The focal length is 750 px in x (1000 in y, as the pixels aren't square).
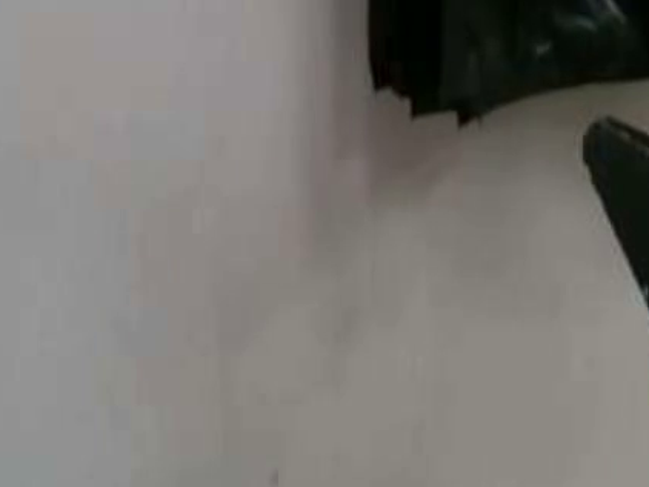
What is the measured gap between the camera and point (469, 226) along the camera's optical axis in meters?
0.505

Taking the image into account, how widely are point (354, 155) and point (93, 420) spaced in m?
0.228

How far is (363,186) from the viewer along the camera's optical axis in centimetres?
49.0

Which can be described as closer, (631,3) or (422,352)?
(631,3)

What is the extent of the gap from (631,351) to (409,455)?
154 millimetres

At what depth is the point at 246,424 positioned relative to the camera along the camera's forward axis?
0.532m

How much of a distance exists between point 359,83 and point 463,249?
0.357 ft

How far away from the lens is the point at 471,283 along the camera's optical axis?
1.695 feet

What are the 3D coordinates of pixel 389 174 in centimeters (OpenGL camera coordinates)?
(4.0, 3.3, -48.9)

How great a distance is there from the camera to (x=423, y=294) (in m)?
0.516

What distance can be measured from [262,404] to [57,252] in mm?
160

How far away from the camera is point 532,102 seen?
48.4 cm

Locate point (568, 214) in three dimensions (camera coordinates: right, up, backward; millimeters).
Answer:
(152, 15, -508)

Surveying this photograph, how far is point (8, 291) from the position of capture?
1.599 feet

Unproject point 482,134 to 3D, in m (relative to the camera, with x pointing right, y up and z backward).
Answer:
(0.097, 0.052, -0.487)

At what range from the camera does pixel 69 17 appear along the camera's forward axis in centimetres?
43.9

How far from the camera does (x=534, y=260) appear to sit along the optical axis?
1.691 feet

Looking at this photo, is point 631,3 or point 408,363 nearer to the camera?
point 631,3

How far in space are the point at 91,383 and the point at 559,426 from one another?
0.320m

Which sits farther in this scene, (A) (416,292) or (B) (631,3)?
(A) (416,292)
